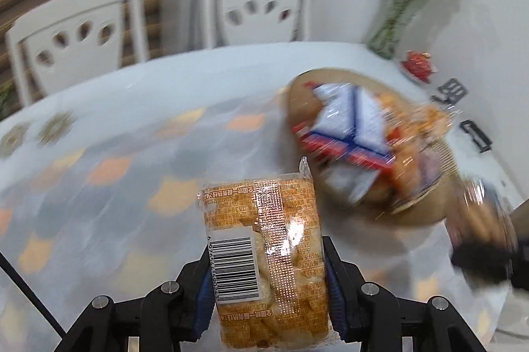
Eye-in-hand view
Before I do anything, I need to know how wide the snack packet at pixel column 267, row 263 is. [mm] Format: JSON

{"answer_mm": 43}

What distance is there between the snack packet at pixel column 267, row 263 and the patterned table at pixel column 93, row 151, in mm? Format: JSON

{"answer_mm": 303}

